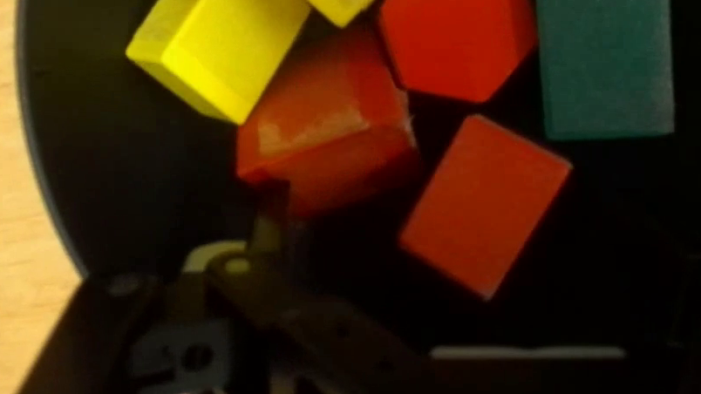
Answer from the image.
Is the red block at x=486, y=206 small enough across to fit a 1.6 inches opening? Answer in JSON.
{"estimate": true}
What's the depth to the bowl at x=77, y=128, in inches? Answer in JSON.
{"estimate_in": 5.1}
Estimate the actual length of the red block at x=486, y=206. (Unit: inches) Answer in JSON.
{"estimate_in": 1.4}
